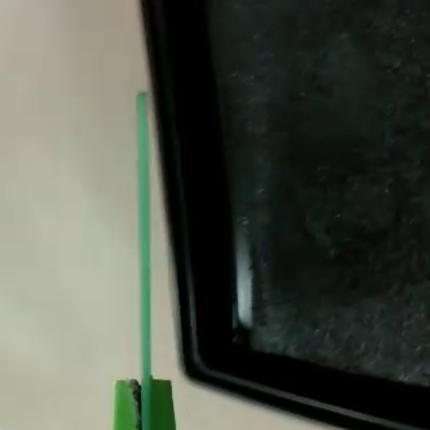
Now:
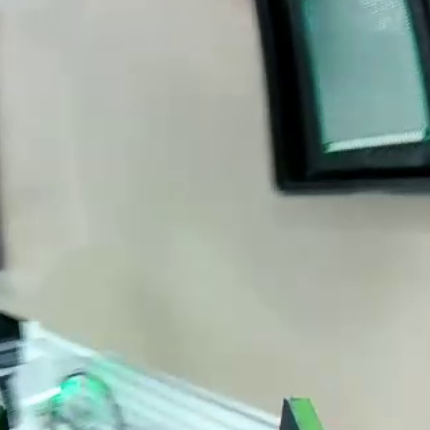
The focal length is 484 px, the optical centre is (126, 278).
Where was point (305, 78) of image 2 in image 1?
[233, 198]
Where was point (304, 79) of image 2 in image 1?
[231, 201]
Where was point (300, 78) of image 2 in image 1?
[224, 196]
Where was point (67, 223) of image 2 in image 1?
out of view
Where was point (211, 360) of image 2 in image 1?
out of view
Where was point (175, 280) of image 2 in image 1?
[71, 398]
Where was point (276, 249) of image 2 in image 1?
[189, 409]
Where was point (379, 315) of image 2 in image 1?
out of view
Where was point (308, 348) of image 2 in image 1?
out of view
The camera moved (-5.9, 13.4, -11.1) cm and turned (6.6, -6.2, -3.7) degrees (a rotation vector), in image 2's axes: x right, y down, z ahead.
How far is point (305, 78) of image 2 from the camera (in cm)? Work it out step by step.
In image 1: (233, 198)
Lens distortion: too large to triangulate
Estimated depth ~ 30.7 cm
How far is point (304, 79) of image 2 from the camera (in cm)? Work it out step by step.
In image 1: (231, 201)
Lens distortion: too large to triangulate
Estimated depth ~ 30.7 cm
